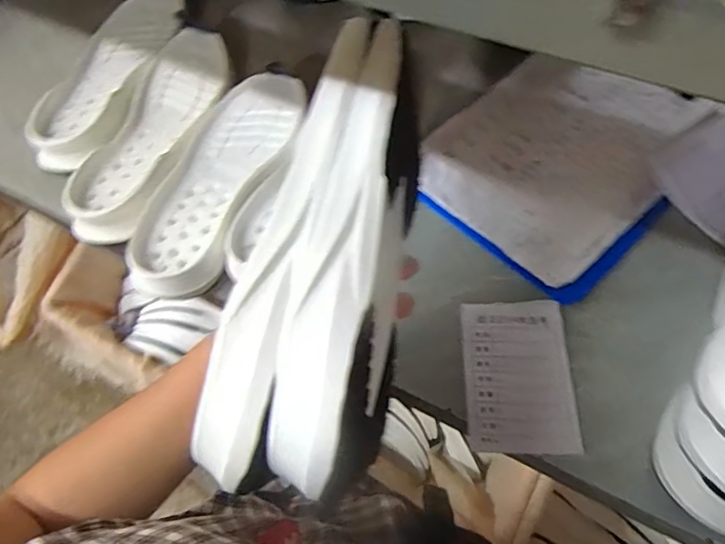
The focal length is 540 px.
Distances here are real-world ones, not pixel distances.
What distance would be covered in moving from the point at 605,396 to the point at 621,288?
100 millimetres

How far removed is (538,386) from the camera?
1.459 ft

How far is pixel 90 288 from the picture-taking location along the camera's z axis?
113.5cm

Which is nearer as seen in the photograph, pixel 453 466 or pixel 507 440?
pixel 507 440

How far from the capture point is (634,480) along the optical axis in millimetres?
395

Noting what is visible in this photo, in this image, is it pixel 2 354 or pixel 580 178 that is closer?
pixel 580 178

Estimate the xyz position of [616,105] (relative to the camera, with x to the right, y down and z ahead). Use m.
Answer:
(0.262, -0.172, 0.557)

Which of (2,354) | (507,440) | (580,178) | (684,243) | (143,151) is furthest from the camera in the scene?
(2,354)

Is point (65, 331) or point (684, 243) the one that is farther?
point (65, 331)

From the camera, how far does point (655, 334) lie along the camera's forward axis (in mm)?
441

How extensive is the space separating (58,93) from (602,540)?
1.086m

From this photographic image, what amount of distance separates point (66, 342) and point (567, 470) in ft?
3.069

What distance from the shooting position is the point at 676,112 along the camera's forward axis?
54.7 cm

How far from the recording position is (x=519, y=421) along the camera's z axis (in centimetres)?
43.0

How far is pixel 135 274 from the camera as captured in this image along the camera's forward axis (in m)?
0.471

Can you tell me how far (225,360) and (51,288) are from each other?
95.4 cm

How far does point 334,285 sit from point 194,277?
0.822ft

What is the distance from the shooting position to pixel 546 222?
0.510m

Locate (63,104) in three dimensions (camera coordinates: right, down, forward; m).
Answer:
(-0.350, -0.196, 0.622)

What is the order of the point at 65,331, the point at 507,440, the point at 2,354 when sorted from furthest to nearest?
the point at 2,354, the point at 65,331, the point at 507,440

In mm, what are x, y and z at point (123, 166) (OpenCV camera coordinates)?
(-253, -112, 565)

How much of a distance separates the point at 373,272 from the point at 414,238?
246mm

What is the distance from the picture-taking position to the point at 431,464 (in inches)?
44.03
